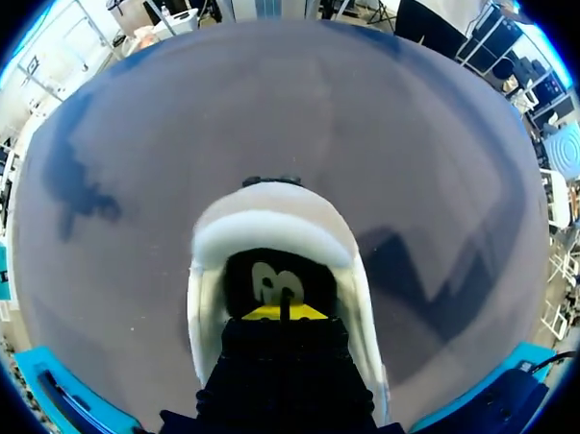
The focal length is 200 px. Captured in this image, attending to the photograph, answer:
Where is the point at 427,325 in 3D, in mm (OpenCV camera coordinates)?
(145, 112, 154)

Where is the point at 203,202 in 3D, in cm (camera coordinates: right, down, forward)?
(-7.5, -1.3, 16.6)

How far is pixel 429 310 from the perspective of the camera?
0.157 metres

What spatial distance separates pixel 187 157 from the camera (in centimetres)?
17.2

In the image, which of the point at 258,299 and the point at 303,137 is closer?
the point at 258,299

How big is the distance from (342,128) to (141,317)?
27.8 cm

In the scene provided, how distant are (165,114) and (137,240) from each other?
14.3 cm

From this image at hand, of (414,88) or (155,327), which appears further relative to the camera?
(414,88)

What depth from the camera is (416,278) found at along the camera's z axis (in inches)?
6.35

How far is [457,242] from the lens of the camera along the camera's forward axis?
16.9cm

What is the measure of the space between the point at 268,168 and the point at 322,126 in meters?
0.068

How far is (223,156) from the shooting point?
0.566 ft

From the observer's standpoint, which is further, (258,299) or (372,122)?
(372,122)

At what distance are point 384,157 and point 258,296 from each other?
167 mm

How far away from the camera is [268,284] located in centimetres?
10.0

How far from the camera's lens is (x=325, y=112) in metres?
0.183

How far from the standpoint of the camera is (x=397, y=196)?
17.3 cm
